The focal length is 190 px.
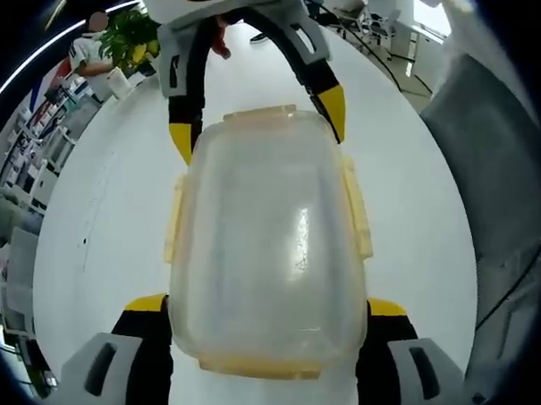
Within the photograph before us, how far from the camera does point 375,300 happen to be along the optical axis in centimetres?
8.4

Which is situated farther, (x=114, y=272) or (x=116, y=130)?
(x=116, y=130)

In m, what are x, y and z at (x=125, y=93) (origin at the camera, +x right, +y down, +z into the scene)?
(-0.608, -0.475, 0.523)

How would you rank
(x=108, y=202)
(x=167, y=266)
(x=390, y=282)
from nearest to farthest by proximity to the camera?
(x=390, y=282), (x=167, y=266), (x=108, y=202)

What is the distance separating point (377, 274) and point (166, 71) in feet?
0.774

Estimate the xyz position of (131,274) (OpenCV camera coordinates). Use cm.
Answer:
(-17.1, 8.6, 17.5)

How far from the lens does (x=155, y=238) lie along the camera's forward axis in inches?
7.56

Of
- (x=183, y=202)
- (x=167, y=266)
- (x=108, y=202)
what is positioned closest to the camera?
(x=183, y=202)

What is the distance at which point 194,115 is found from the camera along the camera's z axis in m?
0.122

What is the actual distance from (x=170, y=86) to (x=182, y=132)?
0.128 ft

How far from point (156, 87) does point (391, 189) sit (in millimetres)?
661

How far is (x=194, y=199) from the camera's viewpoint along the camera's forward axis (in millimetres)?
115

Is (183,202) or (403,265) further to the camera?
(403,265)

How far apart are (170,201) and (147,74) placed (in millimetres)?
729

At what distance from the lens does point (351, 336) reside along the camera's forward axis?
0.214ft

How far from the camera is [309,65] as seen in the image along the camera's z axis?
4.07 inches

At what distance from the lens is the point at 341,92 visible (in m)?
0.113

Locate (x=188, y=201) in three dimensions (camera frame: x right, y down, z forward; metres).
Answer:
(-0.053, -0.001, 0.114)

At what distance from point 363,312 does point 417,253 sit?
0.387 feet

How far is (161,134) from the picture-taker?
28.7 centimetres

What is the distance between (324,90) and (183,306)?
0.528 ft

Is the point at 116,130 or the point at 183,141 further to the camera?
the point at 116,130

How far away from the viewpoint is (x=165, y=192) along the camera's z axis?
22.0 cm
